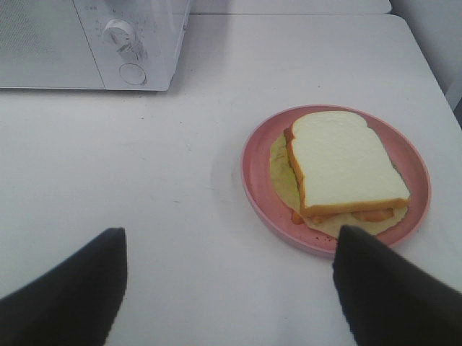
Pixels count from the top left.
If the end effector travels 20 centimetres straight along where it's pointed, does it stop short of the sandwich at (346, 168)?
Yes
Along the approach direction, how far is the round pink plate at (254, 168) past the fingertips? I need it in cm.
Approximately 30.0 centimetres
Need to know: does aligning with the sandwich at (346, 168) require a leftward move of the jaws?
No
Is the round pink plate at (254, 168) right of the gripper or left of it?
Right
